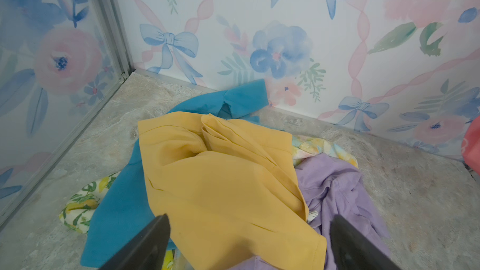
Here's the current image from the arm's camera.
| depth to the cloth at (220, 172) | 23.3 cm |
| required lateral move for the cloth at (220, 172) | left |
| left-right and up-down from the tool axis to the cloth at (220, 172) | left by 3.6 cm, down by 7.2 cm |
